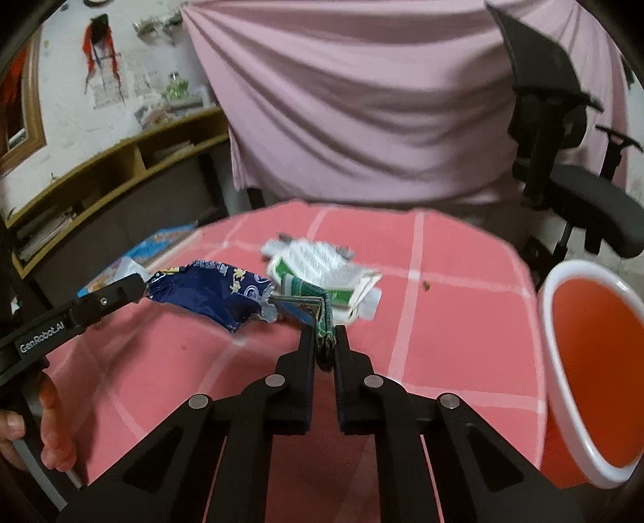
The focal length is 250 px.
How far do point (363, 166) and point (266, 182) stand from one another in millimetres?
422

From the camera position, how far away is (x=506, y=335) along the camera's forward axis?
131 mm

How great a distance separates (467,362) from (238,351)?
5.83 inches

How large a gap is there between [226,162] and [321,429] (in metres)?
1.328

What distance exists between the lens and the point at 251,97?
0.801 metres

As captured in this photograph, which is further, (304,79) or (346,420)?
(304,79)

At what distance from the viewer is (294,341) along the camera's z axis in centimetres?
15.9

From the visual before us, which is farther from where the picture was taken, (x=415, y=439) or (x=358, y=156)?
(x=358, y=156)

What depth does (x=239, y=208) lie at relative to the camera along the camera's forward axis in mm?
1335

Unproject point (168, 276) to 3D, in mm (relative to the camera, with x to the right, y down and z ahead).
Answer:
(-113, 6, 161)

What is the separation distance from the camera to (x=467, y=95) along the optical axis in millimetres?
555

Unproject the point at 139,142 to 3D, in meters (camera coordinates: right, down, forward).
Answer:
(-0.584, -0.411, 0.569)

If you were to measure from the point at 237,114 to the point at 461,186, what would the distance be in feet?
3.028

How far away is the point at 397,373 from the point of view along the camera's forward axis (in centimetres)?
12.9

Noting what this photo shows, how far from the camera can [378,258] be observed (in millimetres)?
214

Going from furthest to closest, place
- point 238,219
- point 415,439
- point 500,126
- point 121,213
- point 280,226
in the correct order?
point 121,213 > point 500,126 > point 238,219 > point 280,226 > point 415,439

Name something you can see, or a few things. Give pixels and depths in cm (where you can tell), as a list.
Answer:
- flattened green-and-white carton (322, 270): 17.6 cm
- pink checked tablecloth (463, 322): 14.9 cm
- blue snack bag (213, 292): 15.2 cm
- green crumpled wrapper (325, 322): 11.7 cm
- black office chair (590, 194)
- pink sheet (362, 101): 70.6 cm

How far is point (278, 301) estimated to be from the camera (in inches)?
5.65
